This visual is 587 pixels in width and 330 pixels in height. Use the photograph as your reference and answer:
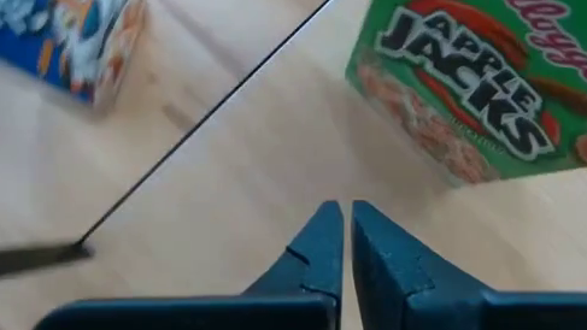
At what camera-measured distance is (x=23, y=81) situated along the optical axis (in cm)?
22.8

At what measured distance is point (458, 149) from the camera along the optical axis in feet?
0.491

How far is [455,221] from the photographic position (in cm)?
17.3

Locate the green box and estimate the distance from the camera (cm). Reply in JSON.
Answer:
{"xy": [499, 76], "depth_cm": 9.6}

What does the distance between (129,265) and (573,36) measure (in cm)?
17.3

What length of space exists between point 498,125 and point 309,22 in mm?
104

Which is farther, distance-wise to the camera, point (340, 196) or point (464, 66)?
point (340, 196)

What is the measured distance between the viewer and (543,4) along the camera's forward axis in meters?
0.071

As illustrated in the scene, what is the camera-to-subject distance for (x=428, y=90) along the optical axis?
5.11 inches

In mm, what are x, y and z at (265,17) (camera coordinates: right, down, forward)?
(-16, -88, 232)

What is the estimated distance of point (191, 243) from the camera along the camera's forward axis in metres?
0.173

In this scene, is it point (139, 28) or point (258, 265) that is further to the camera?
point (139, 28)

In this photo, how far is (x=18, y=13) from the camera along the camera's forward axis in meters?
0.142

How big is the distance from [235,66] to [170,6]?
54mm

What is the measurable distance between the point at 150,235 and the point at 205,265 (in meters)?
0.027

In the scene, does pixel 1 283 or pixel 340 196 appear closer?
pixel 340 196

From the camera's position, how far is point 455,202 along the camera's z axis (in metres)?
0.174

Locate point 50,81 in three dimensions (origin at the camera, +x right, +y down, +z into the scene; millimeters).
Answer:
(-103, -36, 169)
